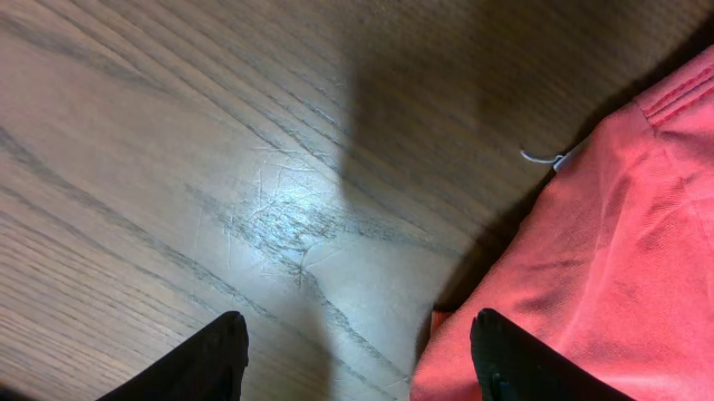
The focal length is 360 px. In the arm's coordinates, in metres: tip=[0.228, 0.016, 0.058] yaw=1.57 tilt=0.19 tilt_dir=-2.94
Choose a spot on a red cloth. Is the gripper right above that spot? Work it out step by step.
Red cloth: pixel (598, 280)
Spot straight below the gripper: (363, 233)
Error right in the picture ≈ 0.107 m
Error up in the picture ≈ -0.019 m
Picture right, in the arm's axes = (cos(yaw), sin(yaw)) = (cos(1.57), sin(1.57)) = (0.001, 1.000)
Picture up, in the arm's axes = (-sin(yaw), cos(yaw)) = (-1.000, 0.001)
Move = error right * picture right + error up * picture up = 0.107 * (0.001, 1.000) + (-0.019) * (-1.000, 0.001) = (0.019, 0.107) m
Goal = tip + move = (0.228, 0.016) + (0.019, 0.107) = (0.247, 0.123) m
Distance to move = sqrt(0.019^2 + 0.107^2) = 0.109 m
Lined up (within 0.02 m)? 0.109 >= 0.02, so no
